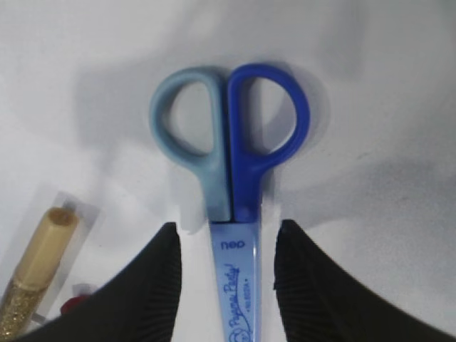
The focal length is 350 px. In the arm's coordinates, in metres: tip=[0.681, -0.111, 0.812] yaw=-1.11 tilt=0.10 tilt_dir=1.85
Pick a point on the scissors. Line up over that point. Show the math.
Scissors: at (231, 164)
Where the gripper would land: (226, 225)
Gap right in the picture ≈ 0.001 m
Gap up in the picture ≈ 0.023 m
Picture right, in the arm's axes = (cos(yaw), sin(yaw)) = (cos(-1.11), sin(-1.11)) = (0.445, -0.896)
Picture up, in the arm's axes = (-sin(yaw), cos(yaw)) = (0.896, 0.445)
Move = gap right × picture right + gap up × picture up = 0.001 × (0.445, -0.896) + 0.023 × (0.896, 0.445) = (0.021, 0.009) m
Goal = tip + move = (0.681, -0.111) + (0.021, 0.009) = (0.702, -0.102) m
Length of the move = √(0.021² + 0.009²) = 0.023 m
Lined up already (within 0.02 m)? 0.023 ≥ 0.02, so no
